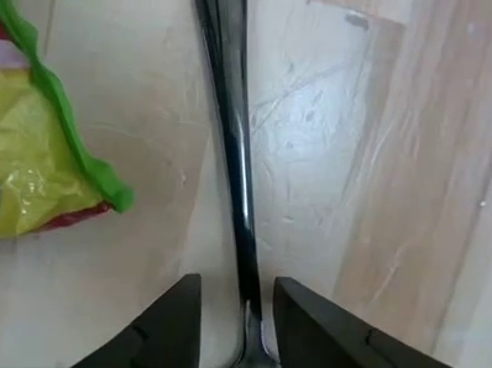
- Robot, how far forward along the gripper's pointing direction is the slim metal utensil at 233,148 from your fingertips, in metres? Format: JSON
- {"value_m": 0.010}
